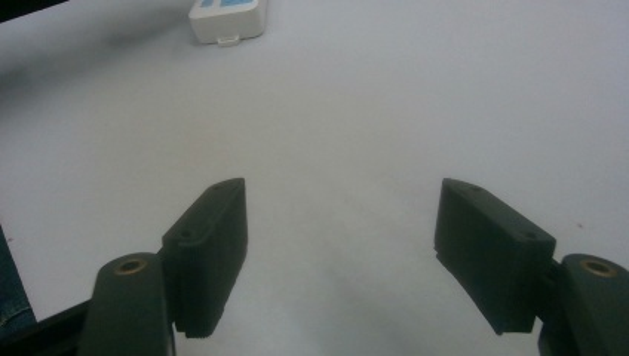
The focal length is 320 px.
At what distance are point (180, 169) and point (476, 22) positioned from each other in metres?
0.290

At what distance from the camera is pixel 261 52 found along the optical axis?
303 mm

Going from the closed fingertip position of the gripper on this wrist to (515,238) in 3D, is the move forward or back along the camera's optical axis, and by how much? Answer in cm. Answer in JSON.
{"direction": "back", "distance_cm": 4.4}

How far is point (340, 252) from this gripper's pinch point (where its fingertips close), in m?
0.069

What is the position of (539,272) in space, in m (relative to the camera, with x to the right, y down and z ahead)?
(0.049, 0.020, 0.069)

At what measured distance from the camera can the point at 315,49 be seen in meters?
0.297

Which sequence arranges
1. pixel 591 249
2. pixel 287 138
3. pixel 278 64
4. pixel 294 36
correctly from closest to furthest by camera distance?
pixel 591 249 → pixel 287 138 → pixel 278 64 → pixel 294 36

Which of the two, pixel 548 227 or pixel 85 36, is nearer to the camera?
pixel 548 227

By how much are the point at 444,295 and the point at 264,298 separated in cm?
8.8

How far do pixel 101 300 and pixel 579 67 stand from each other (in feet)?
1.065

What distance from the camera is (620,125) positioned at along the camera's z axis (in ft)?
0.679

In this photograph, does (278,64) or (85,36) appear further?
(85,36)

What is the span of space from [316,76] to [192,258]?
0.752ft

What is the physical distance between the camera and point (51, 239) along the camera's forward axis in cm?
19.7

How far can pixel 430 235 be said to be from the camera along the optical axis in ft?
0.572

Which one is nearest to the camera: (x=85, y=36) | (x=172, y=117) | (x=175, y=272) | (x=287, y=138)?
(x=175, y=272)

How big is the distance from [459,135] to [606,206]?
8.6cm

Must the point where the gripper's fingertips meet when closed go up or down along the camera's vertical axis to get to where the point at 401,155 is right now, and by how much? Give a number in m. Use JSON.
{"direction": "up", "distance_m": 0.024}

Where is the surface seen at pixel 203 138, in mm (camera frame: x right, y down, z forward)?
(-81, -30, 239)

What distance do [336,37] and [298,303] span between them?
0.809 feet

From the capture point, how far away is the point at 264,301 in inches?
6.35

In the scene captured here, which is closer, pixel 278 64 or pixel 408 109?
pixel 408 109

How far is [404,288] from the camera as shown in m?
0.158

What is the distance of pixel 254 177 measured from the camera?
211mm

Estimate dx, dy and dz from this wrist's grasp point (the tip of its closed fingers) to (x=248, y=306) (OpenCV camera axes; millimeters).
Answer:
(-41, 56, 48)

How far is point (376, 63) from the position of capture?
0.274 metres

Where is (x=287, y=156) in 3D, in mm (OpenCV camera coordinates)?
(-18, -15, 219)
